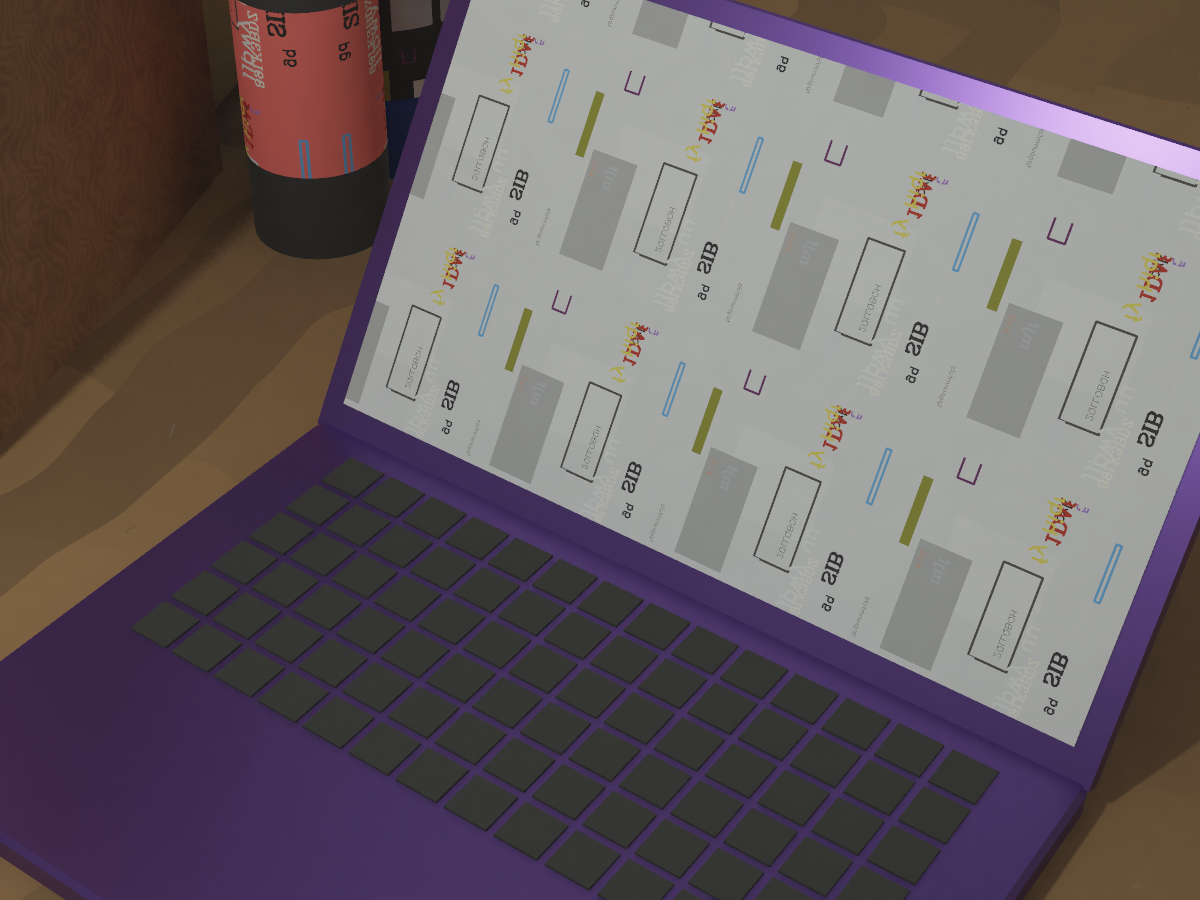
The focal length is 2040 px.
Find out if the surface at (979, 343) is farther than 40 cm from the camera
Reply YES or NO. YES
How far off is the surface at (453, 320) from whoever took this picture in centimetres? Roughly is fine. 74 cm
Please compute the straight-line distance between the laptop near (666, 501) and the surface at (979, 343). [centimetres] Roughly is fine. 12 cm
